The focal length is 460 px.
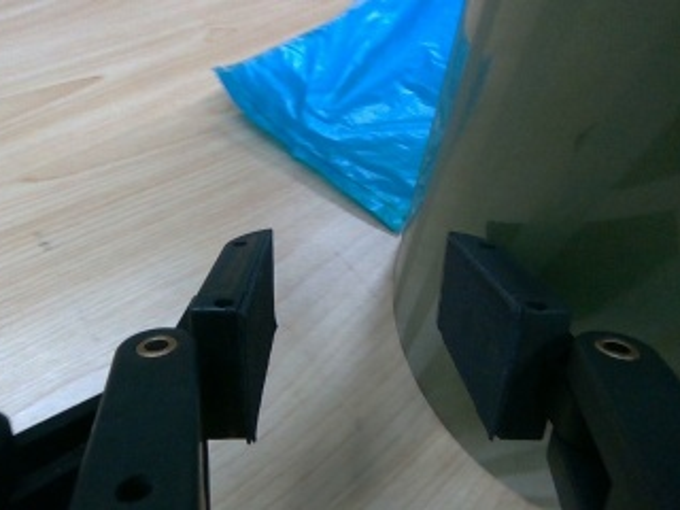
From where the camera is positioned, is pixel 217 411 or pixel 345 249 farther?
pixel 345 249

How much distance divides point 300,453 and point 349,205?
0.359ft

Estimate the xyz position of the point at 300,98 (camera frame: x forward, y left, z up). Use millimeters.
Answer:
(240, 21, 82)

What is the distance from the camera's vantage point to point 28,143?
0.684 feet

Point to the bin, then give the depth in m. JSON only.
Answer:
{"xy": [610, 128], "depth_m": 0.073}

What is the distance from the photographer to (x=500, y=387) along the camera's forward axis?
77mm

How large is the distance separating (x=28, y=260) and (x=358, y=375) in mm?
138

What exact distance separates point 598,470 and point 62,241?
195 mm

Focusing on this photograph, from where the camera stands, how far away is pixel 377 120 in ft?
0.796

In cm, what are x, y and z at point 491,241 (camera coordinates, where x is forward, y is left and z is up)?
(10.0, -3.2, 0.3)

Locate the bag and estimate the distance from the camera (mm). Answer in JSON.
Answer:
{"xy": [355, 96], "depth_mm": 251}

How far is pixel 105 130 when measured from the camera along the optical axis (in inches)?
8.61

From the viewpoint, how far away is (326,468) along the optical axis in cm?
15.3

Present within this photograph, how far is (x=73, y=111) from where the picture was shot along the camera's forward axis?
22.3cm

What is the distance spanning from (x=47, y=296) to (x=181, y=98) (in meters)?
0.122

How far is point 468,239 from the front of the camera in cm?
10.2

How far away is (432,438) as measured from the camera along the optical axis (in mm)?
163

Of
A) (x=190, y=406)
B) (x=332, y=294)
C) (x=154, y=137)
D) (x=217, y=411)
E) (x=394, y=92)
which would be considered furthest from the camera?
(x=394, y=92)
